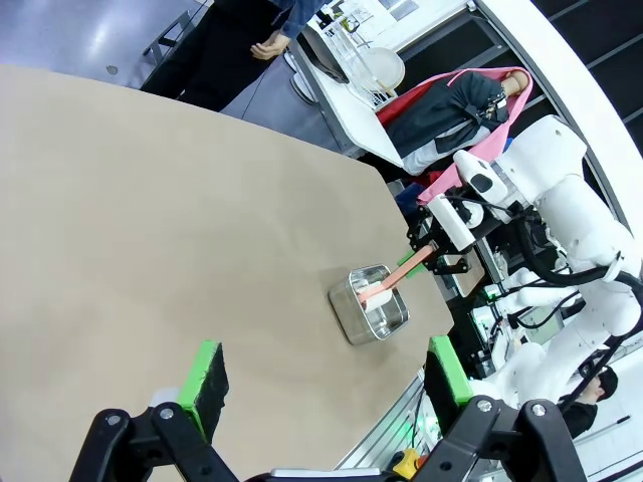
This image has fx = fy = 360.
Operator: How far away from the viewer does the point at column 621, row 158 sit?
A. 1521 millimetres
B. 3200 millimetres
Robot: B. 3200 millimetres
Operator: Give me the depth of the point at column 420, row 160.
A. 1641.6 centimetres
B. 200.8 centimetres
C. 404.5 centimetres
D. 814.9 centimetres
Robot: B. 200.8 centimetres
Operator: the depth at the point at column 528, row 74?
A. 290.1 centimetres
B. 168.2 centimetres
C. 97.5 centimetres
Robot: B. 168.2 centimetres
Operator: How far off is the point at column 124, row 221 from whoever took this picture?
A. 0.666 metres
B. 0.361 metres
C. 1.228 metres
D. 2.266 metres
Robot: B. 0.361 metres
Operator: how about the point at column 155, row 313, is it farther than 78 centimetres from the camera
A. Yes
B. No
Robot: B. No
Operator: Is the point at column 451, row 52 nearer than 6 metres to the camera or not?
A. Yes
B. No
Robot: A. Yes
